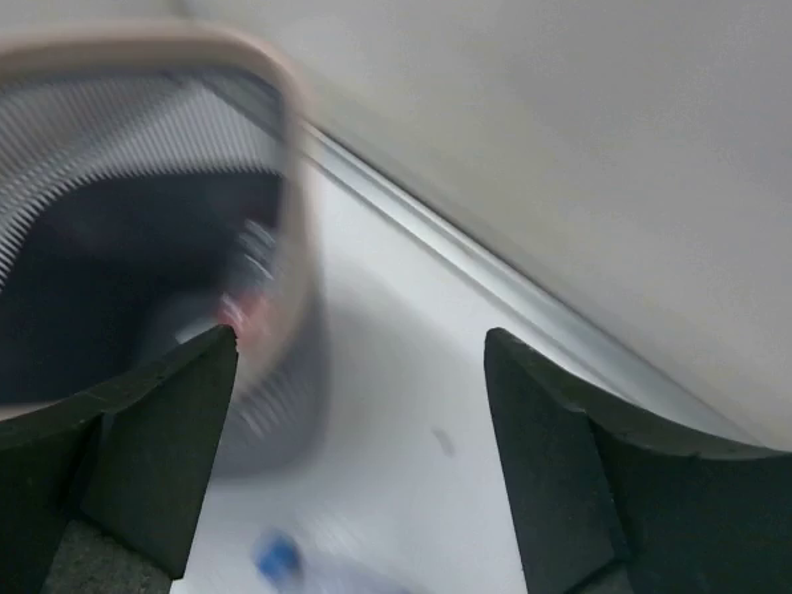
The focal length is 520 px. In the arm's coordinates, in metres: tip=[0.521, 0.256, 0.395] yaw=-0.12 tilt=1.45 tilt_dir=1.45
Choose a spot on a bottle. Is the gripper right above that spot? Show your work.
Bottle: pixel (323, 574)
Going straight down, the gripper lands at: (376, 520)
Offset right in the picture: about -0.044 m
Offset up in the picture: about -0.042 m
Picture right, in the arm's axes = (cos(yaw), sin(yaw)) = (cos(-0.12), sin(-0.12)) = (0.993, -0.120)
Picture up, in the arm's axes = (-sin(yaw), cos(yaw)) = (0.120, 0.993)
Move = offset right * picture right + offset up * picture up = -0.044 * (0.993, -0.120) + (-0.042) * (0.120, 0.993) = (-0.049, -0.036) m
Target = tip + move = (0.521, 0.256) + (-0.049, -0.036) = (0.472, 0.220) m
Length of the move = sqrt((-0.049)^2 + (-0.036)^2) = 0.061 m
Lined up (within 0.02 m)? 0.061 >= 0.02, so no
